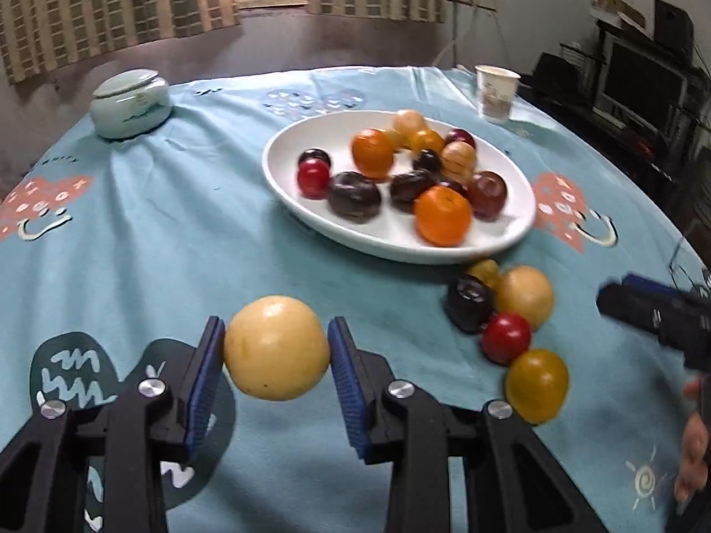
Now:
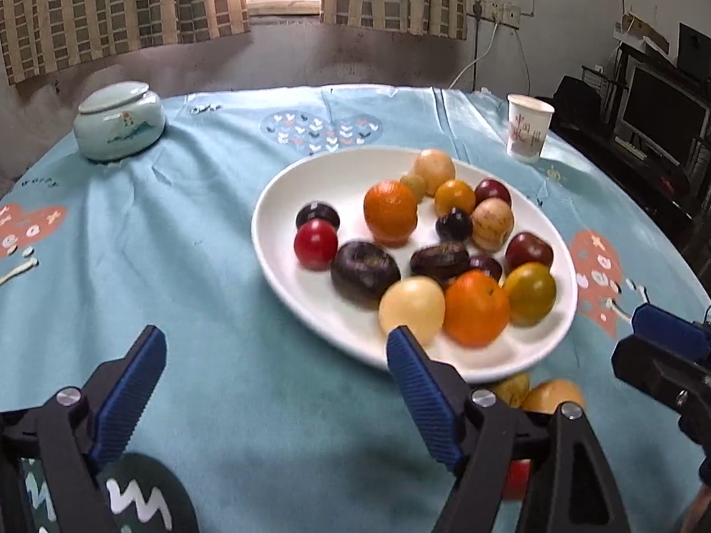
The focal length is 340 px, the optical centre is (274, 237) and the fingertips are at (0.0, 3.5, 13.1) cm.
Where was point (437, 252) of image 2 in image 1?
[409, 176]
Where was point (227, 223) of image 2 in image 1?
[239, 173]
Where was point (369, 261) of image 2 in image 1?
[356, 184]
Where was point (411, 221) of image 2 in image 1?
[389, 157]
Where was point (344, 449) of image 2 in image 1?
[351, 320]
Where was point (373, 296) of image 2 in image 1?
[361, 207]
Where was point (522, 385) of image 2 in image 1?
[491, 269]
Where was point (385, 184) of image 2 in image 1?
[366, 131]
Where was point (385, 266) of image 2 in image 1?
[368, 187]
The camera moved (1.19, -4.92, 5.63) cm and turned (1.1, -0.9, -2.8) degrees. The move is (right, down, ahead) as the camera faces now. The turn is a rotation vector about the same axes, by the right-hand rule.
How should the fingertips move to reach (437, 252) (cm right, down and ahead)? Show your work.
Same point in image 1: (409, 176)
Lens distortion: too large to triangulate
Depth: about 19.6 cm
Right of the camera: about 10.3 cm
Down from the camera: about 0.9 cm
From the fingertips = (right, down, depth) - fingertips = (10.3, 0.9, 19.6) - (0.0, 3.5, 13.1) = (10.3, -2.6, 6.5) cm
Between the fingers? no
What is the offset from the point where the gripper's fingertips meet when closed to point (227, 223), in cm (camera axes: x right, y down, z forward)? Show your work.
Same point in image 1: (239, 173)
Lens distortion: small
Without the rotation = (239, 173) rotated by (-1.1, 0.9, 2.8) degrees = (247, 178)
Parallax in y = 178 - 223 = -45 px
Pixels from centre = 178 - 237 = -59 px
Depth = (focal length * move down - pixels from centre * move ahead) / parallax = (340 * (-4.92) - (-59) * 5.63) / (-45) = (-1672.8 - (-332.17)) / (-45) = -1340.63 / (-45) = 29.8 cm
Right of the camera = (x - centre x) * depth / focal length = (227 - 274) * 29.8 / 340 = -4.1 cm
Down from the camera = (y - centre y) * depth / focal length = (223 - 237) * 29.8 / 340 = -1.2 cm
From the fingertips = (right, down, depth) - fingertips = (-4.1, -1.2, 29.8) - (0.0, 3.5, 13.1) = (-4.1, -4.7, 16.7) cm
Between the fingers? no
